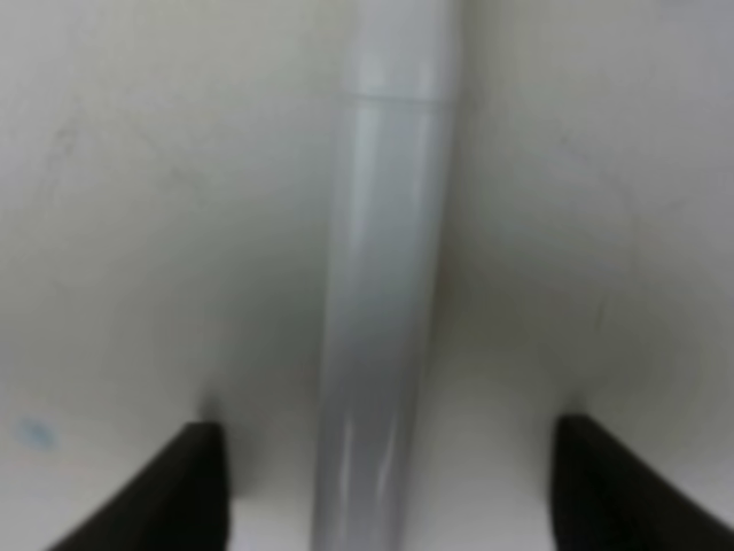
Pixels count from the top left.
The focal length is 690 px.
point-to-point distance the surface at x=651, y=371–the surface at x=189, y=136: 9 cm
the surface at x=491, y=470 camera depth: 13 cm
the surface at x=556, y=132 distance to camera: 11 cm
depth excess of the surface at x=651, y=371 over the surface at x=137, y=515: 4 cm
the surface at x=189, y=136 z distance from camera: 11 cm
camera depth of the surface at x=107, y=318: 12 cm
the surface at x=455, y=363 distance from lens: 12 cm
